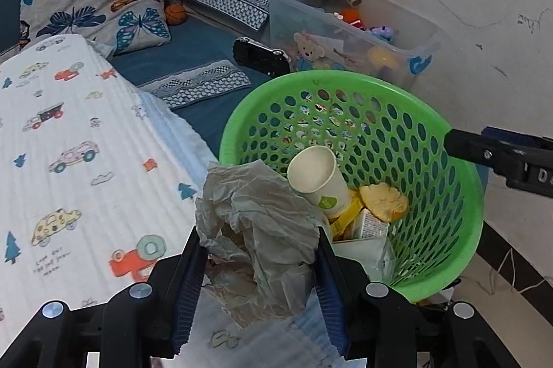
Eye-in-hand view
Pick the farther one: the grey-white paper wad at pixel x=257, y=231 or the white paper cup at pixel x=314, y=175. The white paper cup.
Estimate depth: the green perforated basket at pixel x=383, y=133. 37.3 centimetres.
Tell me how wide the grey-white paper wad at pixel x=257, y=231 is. 3.9 centimetres.
